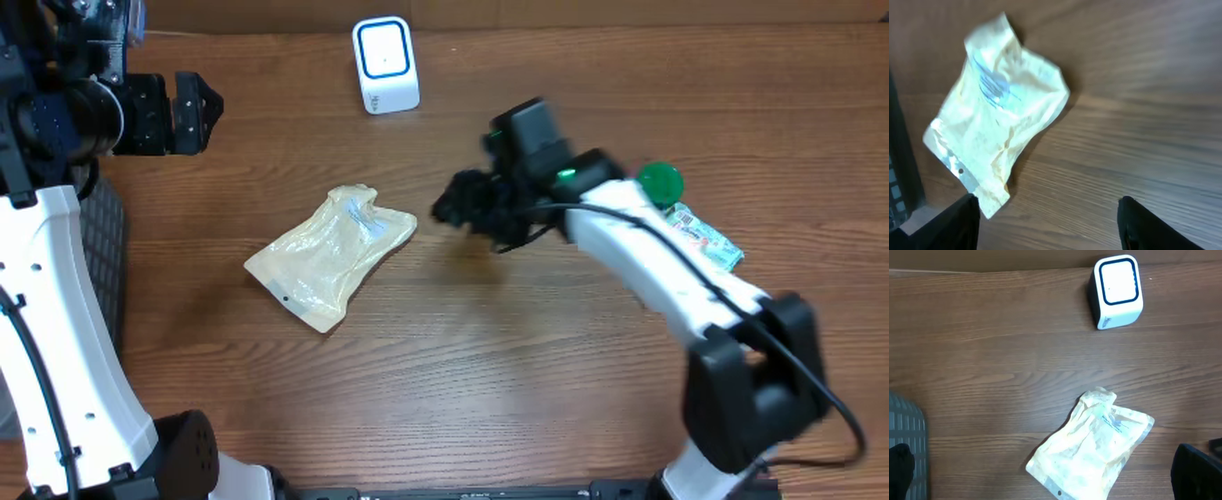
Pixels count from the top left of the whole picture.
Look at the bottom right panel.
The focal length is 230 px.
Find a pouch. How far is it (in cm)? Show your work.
Location: (1091, 449)
Edges: (1058, 428), (1121, 469)
Apparent size = √((1121 − 1058)² + (469 − 428)²) = 75 px
Real size ≈ 13.7 cm
Distance = focal length × real size / apparent size = 230 × 13.7 / 75 = 42.0 cm
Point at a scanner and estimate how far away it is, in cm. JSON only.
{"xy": [1117, 288], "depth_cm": 45.1}
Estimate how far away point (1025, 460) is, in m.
0.45
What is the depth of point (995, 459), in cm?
44.9
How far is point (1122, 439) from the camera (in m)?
0.42
